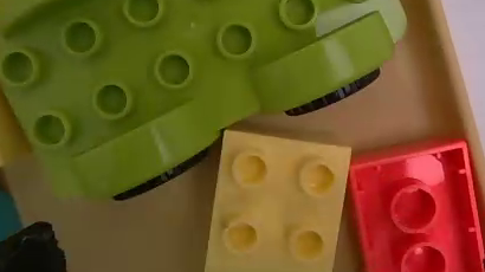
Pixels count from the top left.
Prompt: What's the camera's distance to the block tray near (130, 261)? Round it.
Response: Approximately 5 in.

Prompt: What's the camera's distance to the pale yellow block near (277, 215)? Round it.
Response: Approximately 4 in.

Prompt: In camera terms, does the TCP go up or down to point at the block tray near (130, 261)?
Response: Down.

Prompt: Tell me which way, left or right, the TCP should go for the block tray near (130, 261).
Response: Left.

